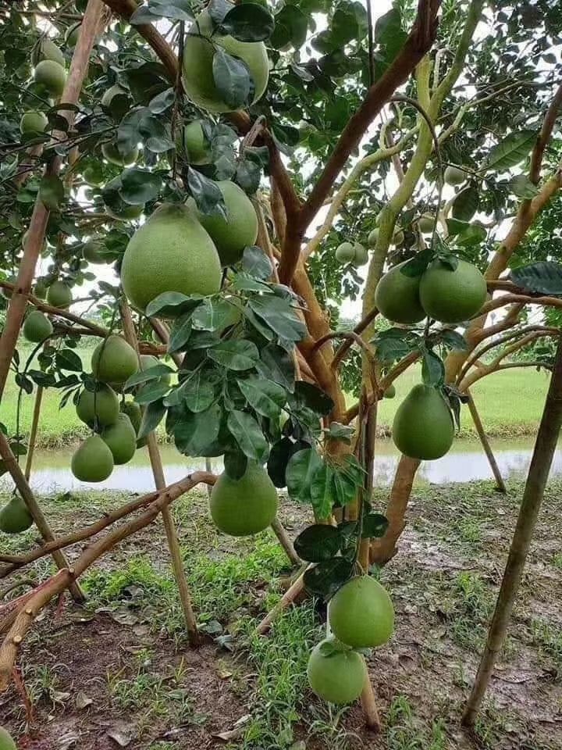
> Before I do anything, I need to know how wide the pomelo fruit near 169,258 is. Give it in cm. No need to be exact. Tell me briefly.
The physical width of the pomelo fruit near 169,258 comes out to 16 cm.
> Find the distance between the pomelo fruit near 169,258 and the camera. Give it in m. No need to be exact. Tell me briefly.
In camera coordinates, the pomelo fruit near 169,258 has a depth of 1.32 m.
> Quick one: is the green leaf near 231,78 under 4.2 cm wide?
No
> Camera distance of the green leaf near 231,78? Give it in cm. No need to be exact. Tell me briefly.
Measured from the camera, the green leaf near 231,78 is 130 cm away.
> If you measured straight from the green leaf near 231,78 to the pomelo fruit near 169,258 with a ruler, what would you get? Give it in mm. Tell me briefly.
The distance from the green leaf near 231,78 to the pomelo fruit near 169,258 is 305 mm.
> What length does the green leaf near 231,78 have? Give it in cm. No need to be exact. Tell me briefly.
Measured end to end, the green leaf near 231,78 is approximately 10 cm.
